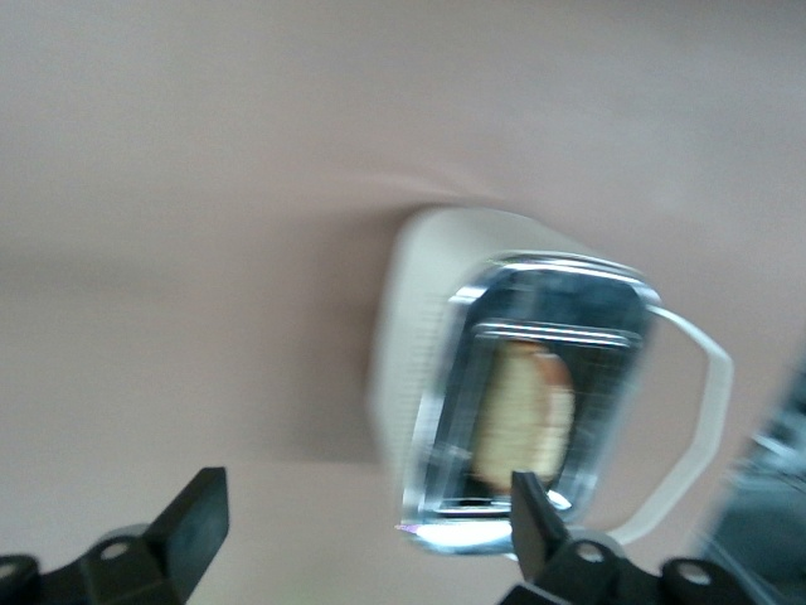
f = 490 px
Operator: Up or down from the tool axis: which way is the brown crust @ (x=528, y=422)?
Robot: It's down in the gripper's frame.
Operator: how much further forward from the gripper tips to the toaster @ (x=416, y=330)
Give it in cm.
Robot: 21.9 cm.
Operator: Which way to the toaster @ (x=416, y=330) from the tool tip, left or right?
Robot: Should be right.
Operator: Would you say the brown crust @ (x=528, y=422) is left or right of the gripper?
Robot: Right, as far as I can tell.
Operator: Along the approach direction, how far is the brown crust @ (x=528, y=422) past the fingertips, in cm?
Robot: 15.1 cm along the approach axis.
